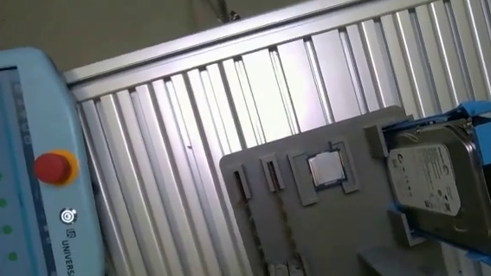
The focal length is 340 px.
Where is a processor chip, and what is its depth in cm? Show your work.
Location: (328, 170)
Opposite edges: (322, 152), (331, 184)
Size in pixels = sqrt((331 - 322)^2 + (184 - 152)^2) = 33 px
Actual size ≈ 3.5 cm
Distance from the camera = focal length * actual size / size in pixels = 340 * 3.5 / 33 = 36.1 cm
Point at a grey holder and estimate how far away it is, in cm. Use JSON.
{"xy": [331, 227], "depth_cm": 37.3}
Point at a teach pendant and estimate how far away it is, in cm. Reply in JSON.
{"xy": [28, 191], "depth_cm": 34.3}
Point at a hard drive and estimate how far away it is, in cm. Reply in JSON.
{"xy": [439, 178], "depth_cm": 27.1}
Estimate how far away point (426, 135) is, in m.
0.27
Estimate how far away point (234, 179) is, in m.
0.35
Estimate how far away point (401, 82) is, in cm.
37.4
